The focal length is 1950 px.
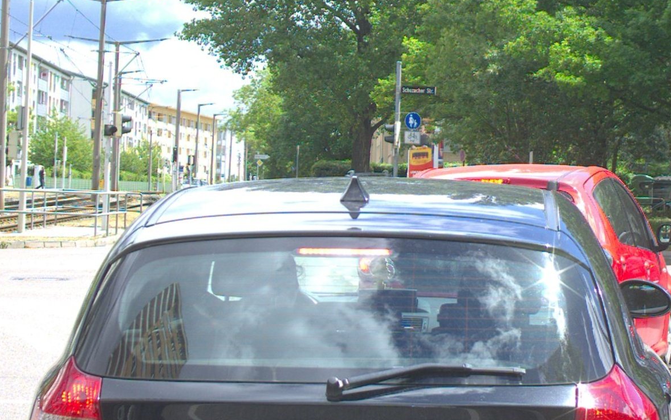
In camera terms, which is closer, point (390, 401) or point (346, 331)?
point (390, 401)

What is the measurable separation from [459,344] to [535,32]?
4086 centimetres

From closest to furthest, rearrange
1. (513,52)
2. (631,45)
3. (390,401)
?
(390,401) < (631,45) < (513,52)

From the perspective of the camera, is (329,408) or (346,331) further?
(346,331)

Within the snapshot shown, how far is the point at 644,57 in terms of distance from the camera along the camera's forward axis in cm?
4324

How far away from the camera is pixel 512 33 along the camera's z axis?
50.5 meters

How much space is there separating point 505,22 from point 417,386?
46.8 metres

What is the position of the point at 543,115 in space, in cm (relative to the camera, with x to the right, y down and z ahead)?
(540, -244, 5074)

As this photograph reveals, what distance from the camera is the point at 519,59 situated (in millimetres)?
46727

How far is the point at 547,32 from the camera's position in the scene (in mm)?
44566

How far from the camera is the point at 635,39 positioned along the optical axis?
145 feet

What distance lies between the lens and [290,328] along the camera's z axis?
5.76m

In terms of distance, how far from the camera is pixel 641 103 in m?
49.9

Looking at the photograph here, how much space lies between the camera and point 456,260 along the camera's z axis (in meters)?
4.41

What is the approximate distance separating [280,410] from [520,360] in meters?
0.74

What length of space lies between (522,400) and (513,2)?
4100 centimetres

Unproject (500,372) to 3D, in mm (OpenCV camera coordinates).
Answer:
(373, 365, 4422)

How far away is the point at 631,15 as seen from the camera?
46.0 m

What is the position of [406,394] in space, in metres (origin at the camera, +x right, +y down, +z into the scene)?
(0.15, 0.38, 4.09)

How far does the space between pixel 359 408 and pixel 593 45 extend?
4051cm

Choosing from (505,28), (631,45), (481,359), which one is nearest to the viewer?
(481,359)

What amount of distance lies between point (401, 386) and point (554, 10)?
154ft

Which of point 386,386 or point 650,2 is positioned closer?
point 386,386
